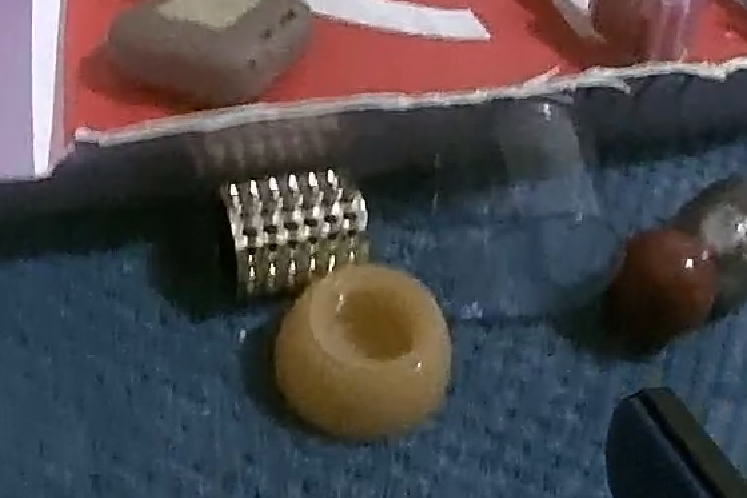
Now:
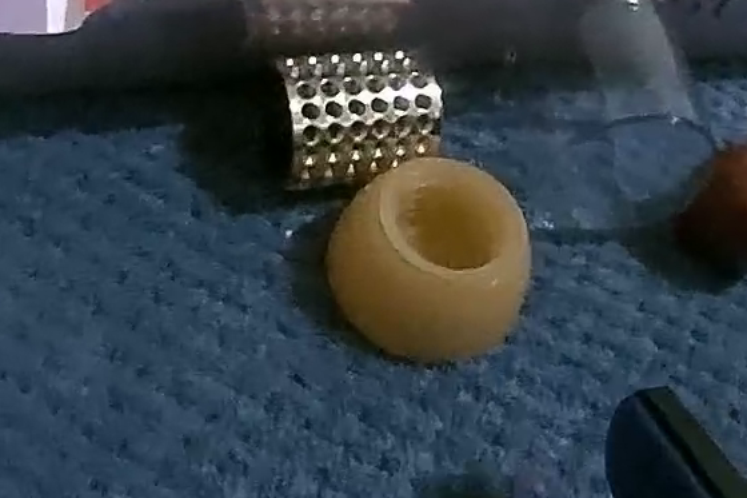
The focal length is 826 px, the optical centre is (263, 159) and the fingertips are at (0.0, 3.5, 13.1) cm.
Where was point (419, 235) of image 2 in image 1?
[351, 332]
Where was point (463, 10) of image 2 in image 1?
[386, 131]
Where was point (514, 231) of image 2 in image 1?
[433, 325]
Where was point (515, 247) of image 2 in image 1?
[435, 339]
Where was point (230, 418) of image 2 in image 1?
[191, 493]
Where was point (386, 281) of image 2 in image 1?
[322, 373]
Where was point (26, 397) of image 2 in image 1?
[22, 481]
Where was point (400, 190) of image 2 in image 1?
[333, 294]
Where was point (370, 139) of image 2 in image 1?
[304, 252]
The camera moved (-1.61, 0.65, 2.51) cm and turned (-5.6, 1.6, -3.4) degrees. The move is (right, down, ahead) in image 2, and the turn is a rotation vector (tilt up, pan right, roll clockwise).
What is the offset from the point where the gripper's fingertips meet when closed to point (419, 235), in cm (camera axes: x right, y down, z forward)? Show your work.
In image 1: (351, 332)
Lens distortion: small
Corrected for the turn = (351, 332) rotated by (5.6, -1.6, 3.4) degrees = (319, 253)
Disparity in x = 319 − 419 = -100 px
Pixels from centre = 319 − 263 = 56 px
Depth = (focal length × move right − pixels from centre × move ahead) ÷ disparity = (826 × (-1.61) − 56 × 2.51) ÷ (-100) = (-1329.86 − 140.56) ÷ (-100) = -1470.42 ÷ (-100) = 14.7 cm
Right of the camera = (x − centre x) × depth ÷ focal length = (419 − 263) × 14.7 ÷ 826 = 2.8 cm
Down from the camera = (y − centre y) × depth ÷ focal length = (235 − 159) × 14.7 ÷ 826 = 1.4 cm
From the fingertips = (right, down, depth) − fingertips = (2.8, 1.4, 14.7) − (0.0, 3.5, 13.1) = (2.8, -2.1, 1.6) cm
Would closing now pinch that exact spot? no
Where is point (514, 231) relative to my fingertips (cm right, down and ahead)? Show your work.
In image 1: (433, 325)
Lens distortion: small
Corrected for the turn = (433, 325) rotated by (5.6, -1.6, 3.4) degrees = (399, 251)
Disparity in x = 399 − 514 = -115 px
Pixels from centre = 399 − 263 = 136 px
Depth = (focal length × move right − pixels from centre × move ahead) ÷ disparity = (826 × (-1.61) − 136 × 2.51) ÷ (-115) = (-1329.86 − 341.36) ÷ (-115) = -1671.22 ÷ (-115) = 14.5 cm
Right of the camera ≈ 4.6 cm
Down from the camera ≈ 1.3 cm
From the fingertips = (right, down, depth) − fingertips = (4.6, 1.3, 14.5) − (0.0, 3.5, 13.1) = (4.6, -2.2, 1.4) cm
Would closing now pinch that exact spot? no
